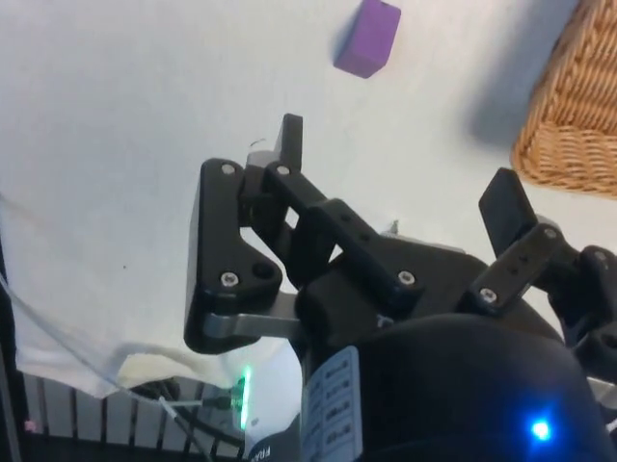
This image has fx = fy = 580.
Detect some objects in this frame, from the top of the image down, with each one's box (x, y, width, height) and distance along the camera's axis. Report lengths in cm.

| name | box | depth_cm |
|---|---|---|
| purple block | [335, 0, 66, 78] | 42.0 |
| brown wicker basket | [512, 0, 105, 198] | 47.3 |

